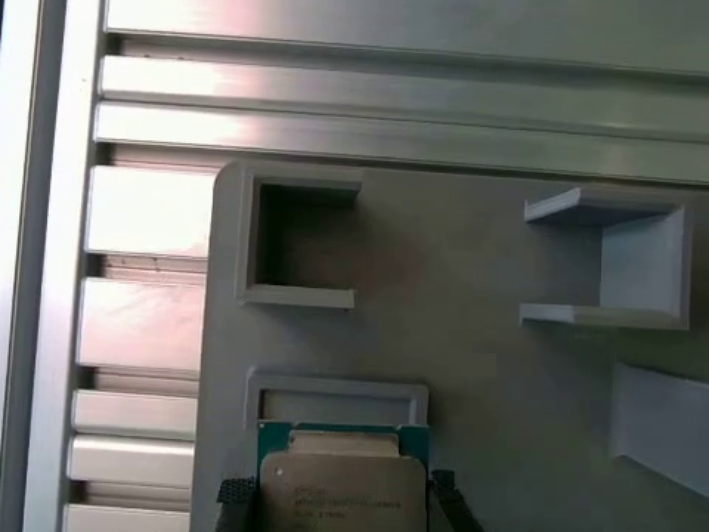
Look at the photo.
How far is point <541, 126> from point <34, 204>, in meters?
approx 0.185 meters

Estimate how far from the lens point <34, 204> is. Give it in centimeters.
The camera is 20.1 centimeters from point <34, 204>.

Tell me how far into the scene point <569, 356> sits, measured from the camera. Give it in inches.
The camera is 8.2 inches from point <569, 356>.

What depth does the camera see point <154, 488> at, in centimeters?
20.1 centimeters from the camera.

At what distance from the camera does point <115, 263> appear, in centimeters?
It's about 20.4 centimeters away.

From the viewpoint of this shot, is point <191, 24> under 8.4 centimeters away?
no

